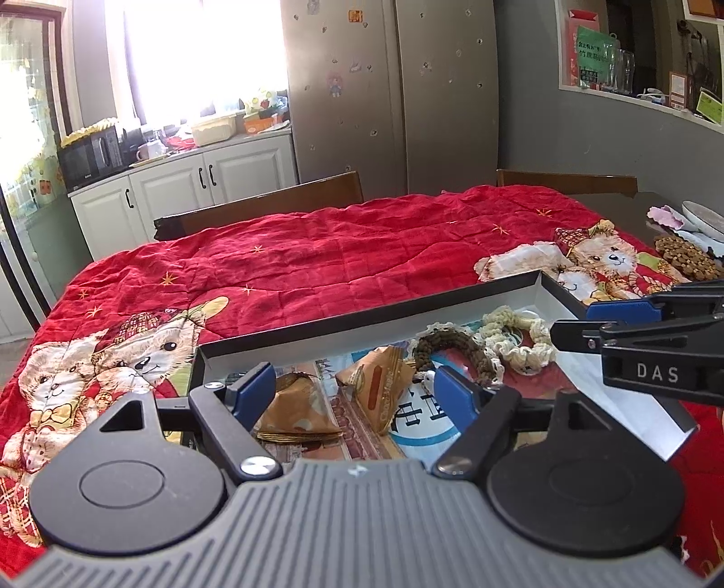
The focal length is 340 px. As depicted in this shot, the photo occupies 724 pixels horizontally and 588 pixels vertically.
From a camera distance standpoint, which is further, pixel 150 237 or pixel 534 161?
pixel 150 237

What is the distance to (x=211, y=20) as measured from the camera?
140.2 centimetres

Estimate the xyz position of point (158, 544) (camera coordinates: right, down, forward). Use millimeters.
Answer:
(-32, 41, 35)

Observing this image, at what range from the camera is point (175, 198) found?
1.531m

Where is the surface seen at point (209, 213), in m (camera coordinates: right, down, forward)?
(-0.321, -0.160, 0.662)

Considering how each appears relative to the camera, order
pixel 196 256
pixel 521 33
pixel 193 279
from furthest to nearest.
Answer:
1. pixel 521 33
2. pixel 196 256
3. pixel 193 279

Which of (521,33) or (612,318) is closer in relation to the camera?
(612,318)

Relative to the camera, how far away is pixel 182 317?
341mm

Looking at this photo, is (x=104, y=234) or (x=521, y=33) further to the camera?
(x=104, y=234)

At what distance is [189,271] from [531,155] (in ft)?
4.545

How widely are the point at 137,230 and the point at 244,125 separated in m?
0.820

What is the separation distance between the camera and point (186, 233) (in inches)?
25.33

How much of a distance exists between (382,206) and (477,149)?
3.508ft

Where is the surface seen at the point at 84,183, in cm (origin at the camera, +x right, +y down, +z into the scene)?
(-154.9, -58.9, 136.2)

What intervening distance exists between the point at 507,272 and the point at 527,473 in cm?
34.2

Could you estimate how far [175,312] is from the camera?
0.347 meters

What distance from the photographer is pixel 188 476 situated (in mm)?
52

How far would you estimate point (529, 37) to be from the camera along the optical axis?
973mm

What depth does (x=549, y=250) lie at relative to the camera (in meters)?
0.383

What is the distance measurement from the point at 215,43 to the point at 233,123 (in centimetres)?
64.7

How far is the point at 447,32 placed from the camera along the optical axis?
1.053 meters

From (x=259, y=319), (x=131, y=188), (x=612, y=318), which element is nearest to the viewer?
(x=612, y=318)

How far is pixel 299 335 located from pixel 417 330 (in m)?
0.098
